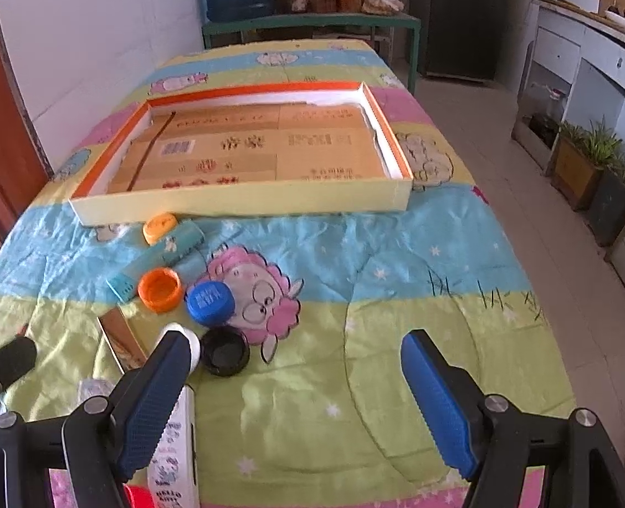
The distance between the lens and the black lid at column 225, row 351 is 0.18 m.
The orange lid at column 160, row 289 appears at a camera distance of 0.22 m.
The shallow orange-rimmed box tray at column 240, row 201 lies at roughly 0.26 m from the camera.
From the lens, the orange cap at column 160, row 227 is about 0.25 m away.
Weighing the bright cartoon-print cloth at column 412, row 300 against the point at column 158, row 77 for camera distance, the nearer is the bright cartoon-print cloth at column 412, row 300.
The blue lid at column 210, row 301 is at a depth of 0.20 m.
